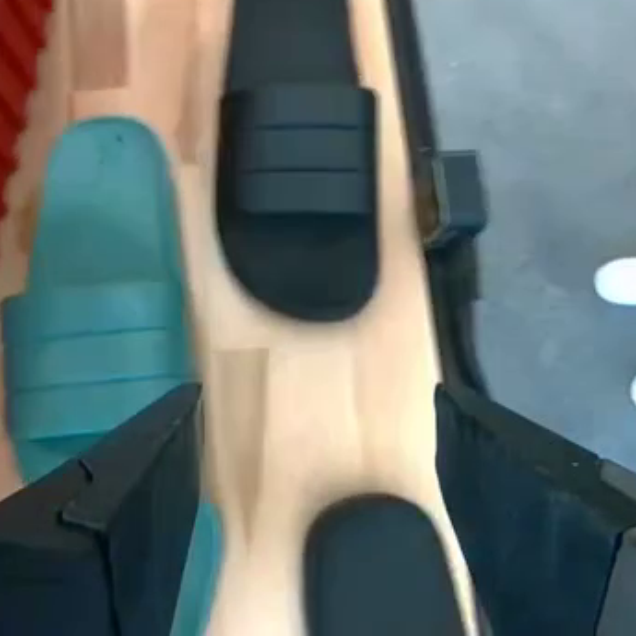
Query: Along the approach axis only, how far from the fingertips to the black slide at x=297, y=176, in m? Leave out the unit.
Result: 0.243
